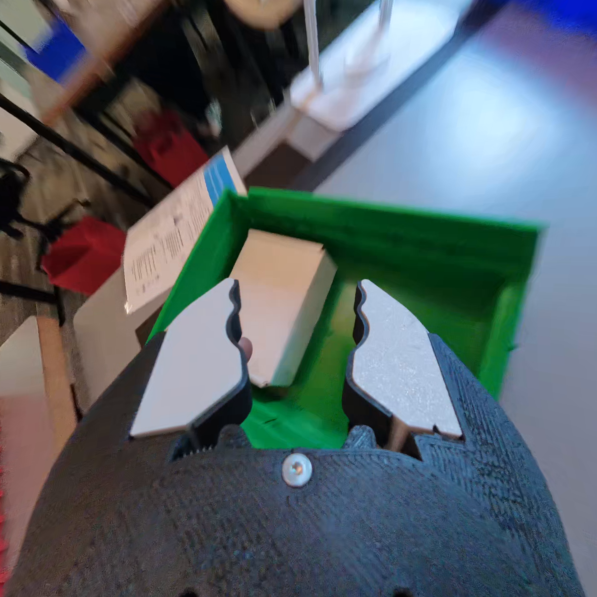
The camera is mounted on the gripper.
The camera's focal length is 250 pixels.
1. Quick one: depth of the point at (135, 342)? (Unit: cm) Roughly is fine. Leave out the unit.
41
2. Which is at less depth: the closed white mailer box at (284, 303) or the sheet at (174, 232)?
closed white mailer box
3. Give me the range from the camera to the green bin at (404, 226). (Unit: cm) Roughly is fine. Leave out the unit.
21
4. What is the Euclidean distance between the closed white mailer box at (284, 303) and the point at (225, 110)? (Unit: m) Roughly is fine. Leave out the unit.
2.04
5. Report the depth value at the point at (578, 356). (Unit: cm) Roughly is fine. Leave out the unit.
21
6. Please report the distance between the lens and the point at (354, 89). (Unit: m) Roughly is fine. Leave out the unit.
0.39
